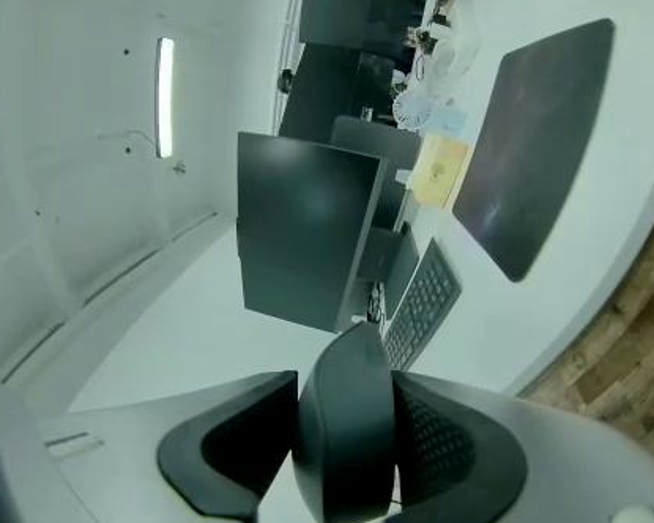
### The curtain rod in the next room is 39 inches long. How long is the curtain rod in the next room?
39 inches

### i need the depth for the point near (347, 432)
Approximately 0.07 m.

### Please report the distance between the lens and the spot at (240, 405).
Approximately 0.06 m.

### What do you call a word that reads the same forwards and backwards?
A palindrome

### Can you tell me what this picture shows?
A sideways view of a white desk with dark monitors, a keyboard and a dark mat, with black gripper fingers in the foreground.

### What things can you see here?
Monitors, keyboard, dark mat, desk, ceiling light, wooden floor, gripper

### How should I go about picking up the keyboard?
Grip it by its edges and lift gently so you don't press the keys.

